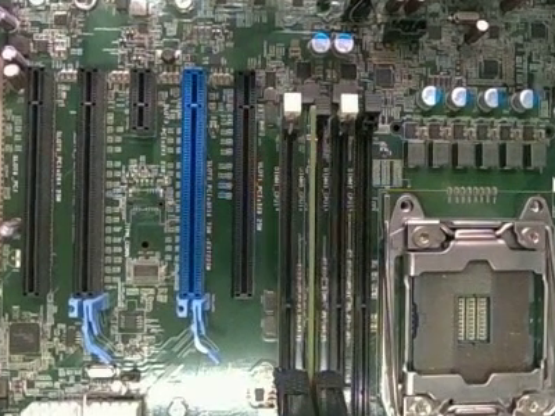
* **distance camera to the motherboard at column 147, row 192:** 0.224 metres
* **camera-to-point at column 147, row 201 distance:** 0.224 metres
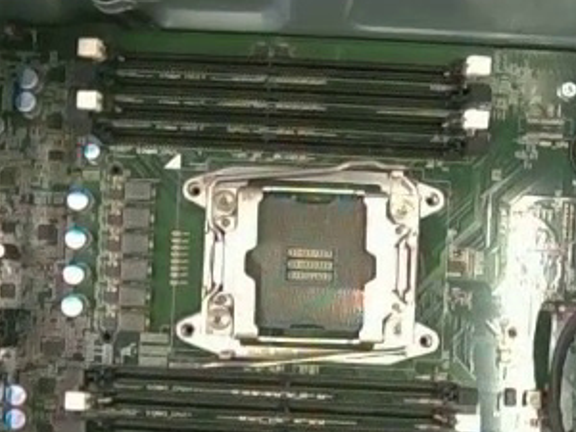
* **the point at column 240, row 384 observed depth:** 0.299 metres
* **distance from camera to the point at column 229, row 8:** 0.301 metres
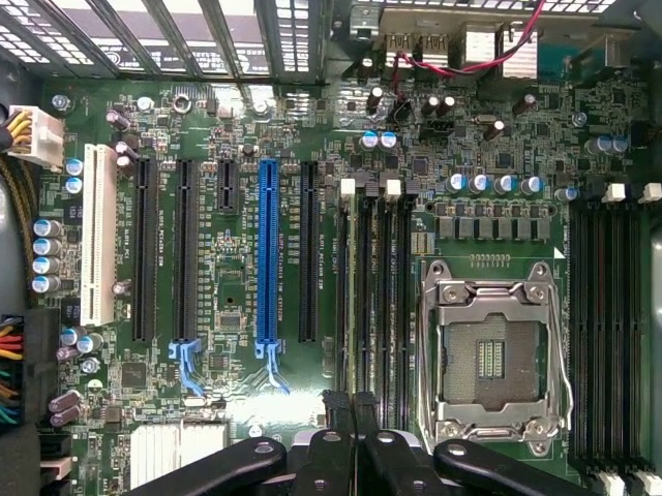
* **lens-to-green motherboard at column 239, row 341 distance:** 0.208 metres
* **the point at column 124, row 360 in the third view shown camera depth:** 0.205 metres
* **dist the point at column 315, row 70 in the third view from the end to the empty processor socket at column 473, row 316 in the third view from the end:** 0.123 metres
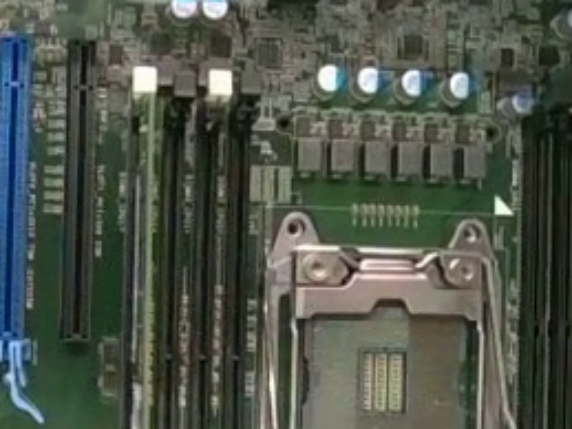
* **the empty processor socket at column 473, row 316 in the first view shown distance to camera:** 0.229 metres
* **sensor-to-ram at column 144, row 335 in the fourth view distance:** 0.263 metres
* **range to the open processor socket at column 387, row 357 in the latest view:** 0.281 metres
